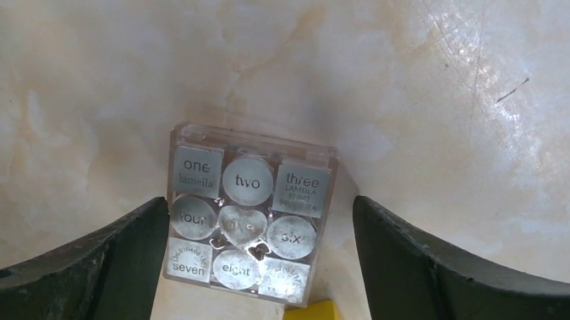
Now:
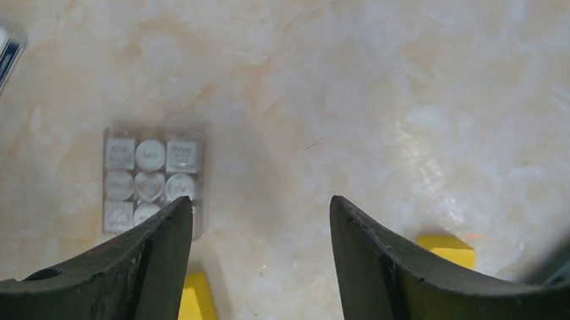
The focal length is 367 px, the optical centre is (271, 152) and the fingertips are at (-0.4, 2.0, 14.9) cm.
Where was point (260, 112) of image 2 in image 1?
[407, 48]
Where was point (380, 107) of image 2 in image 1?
out of view
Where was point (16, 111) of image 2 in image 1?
[1, 103]
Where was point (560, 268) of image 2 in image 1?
out of view
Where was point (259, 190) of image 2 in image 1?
[413, 179]
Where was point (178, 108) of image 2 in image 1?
[261, 61]
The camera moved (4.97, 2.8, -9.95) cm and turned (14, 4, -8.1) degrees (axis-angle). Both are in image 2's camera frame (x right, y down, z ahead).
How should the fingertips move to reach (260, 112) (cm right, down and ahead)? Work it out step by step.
Same point in image 1: (407, 48)
Lens distortion: small
Without the rotation = (407, 48) rotated by (-14, -4, 8.1) degrees = (381, 158)
Parallax in x = 381 - 260 = 121 px
Pixels from centre = 381 - 271 = 110 px
Depth = (focal length * move right - pixels from centre * move ahead) / parallax = (367 * 4.97 - 110 * (-9.95)) / 121 = (1823.99 - (-1094.5)) / 121 = 2918.49 / 121 = 24.1 cm
Right of the camera = (x - centre x) * depth / focal length = (260 - 271) * 24.1 / 367 = -0.7 cm
Down from the camera = (y - centre y) * depth / focal length = (112 - 152) * 24.1 / 367 = -2.6 cm
Offset = (right, down, depth) - fingertips = (-0.7, -2.6, 24.1) - (-0.4, 2.0, 14.9) = (-0.3, -4.6, 9.2) cm
If I closed now, would that point be between the fingertips? no
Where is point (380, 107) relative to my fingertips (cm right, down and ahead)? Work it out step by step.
Same point in image 1: out of view, so can't triangulate
Estimated depth: about 23.1 cm
Right of the camera = (x - centre x) * depth / focal length = (380 - 271) * 23.1 / 367 = 6.9 cm
Down from the camera = (y - centre y) * depth / focal length = (107 - 152) * 23.1 / 367 = -2.8 cm
Offset = (right, down, depth) - fingertips = (6.9, -2.8, 23.1) - (-0.4, 2.0, 14.9) = (7.3, -4.8, 8.2) cm
If I closed now, would that point be between the fingertips? no
